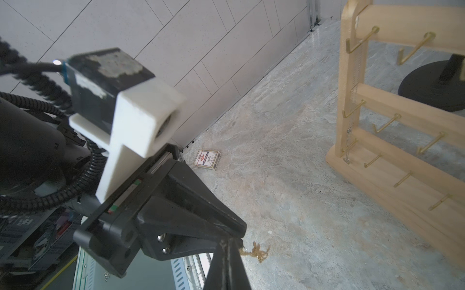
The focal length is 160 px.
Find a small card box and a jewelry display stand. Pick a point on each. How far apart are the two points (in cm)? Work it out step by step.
Small card box: pixel (207, 159), depth ≈ 55.8 cm
Jewelry display stand: pixel (402, 112), depth ≈ 18.4 cm
Gap in the image plane ≈ 27.1 cm
Depth gap = 55.8 − 18.4 = 37.4 cm
Total distance = √(gap in the image plane² + depth gap²) = √(27.1² + 37.4²) = 46.2 cm
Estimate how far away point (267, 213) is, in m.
0.39
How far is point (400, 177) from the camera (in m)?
0.29
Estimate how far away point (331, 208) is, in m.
0.33
